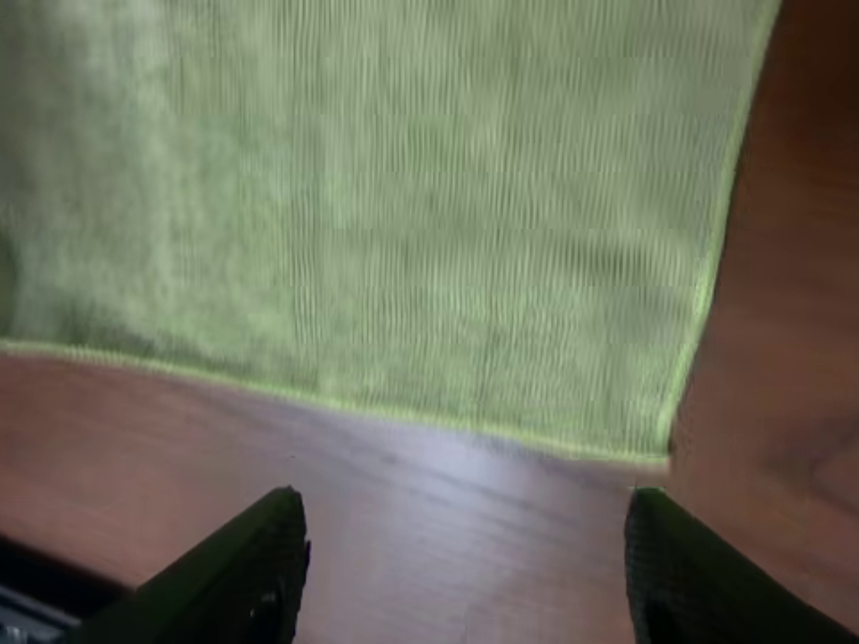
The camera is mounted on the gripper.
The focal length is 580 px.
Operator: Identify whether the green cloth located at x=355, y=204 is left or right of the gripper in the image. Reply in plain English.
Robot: To line up with the green cloth located at x=355, y=204, the gripper must shift left.
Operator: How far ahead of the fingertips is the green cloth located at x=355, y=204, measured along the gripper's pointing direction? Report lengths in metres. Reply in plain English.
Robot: Only counting the approach direction, the green cloth located at x=355, y=204 is forward of the fingertip plane by 0.125 m.
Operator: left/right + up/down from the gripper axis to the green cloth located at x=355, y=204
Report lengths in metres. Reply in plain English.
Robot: In the gripper frame, pointing the fingers straight at the green cloth located at x=355, y=204 calls for a shift of 0.037 m left and 0.024 m up.
